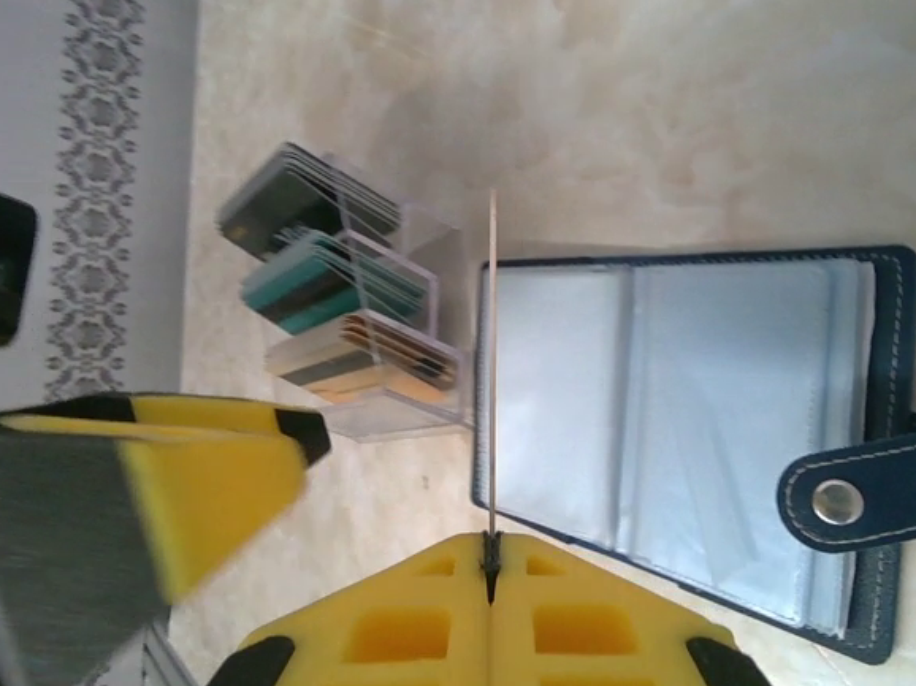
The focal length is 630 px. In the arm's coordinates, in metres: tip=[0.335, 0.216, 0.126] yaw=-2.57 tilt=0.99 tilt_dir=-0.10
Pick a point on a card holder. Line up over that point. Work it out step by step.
Card holder: pixel (907, 476)
Spot straight below the gripper: (761, 504)
Error right in the image ≈ 0.026 m
Error up in the image ≈ 0.008 m
Image right, in the arm's axes = (cos(yaw), sin(yaw)) = (cos(-2.57), sin(-2.57)) = (-0.841, -0.541)
Image up, in the arm's axes = (-sin(yaw), cos(yaw)) = (0.541, -0.841)
Move = error right × image right + error up × image up = 0.026 × (-0.841, -0.541) + 0.008 × (0.541, -0.841) = (-0.018, -0.021) m
Target = tip + move = (0.335, 0.216) + (-0.018, -0.021) = (0.317, 0.195) m
Distance to move = √((-0.018)² + (-0.021)²) = 0.028 m
Lined up before moving (within 0.02 m)? 0.028 ≥ 0.02, so no
